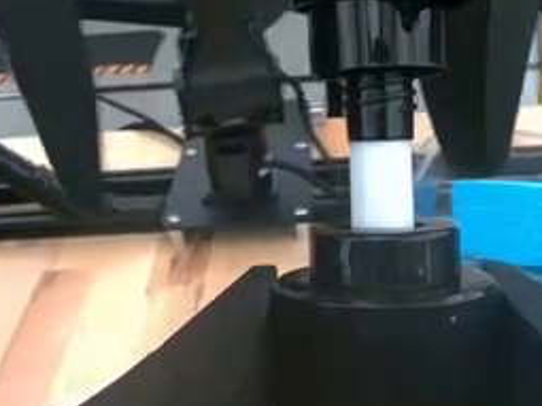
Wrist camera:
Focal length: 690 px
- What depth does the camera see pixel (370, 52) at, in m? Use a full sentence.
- Pixel (370, 52) has a depth from the camera of 0.089 meters.
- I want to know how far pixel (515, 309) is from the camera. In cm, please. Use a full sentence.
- Measured from the camera, pixel (515, 309) is 8.5 centimeters away.
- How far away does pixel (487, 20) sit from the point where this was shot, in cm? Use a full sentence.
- Pixel (487, 20) is at a depth of 9.8 centimeters.
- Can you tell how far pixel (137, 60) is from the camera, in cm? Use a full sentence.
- Along the camera's viewing axis, pixel (137, 60) is 312.2 centimeters out.
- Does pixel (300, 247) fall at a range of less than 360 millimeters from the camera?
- no
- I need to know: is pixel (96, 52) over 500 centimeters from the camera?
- no
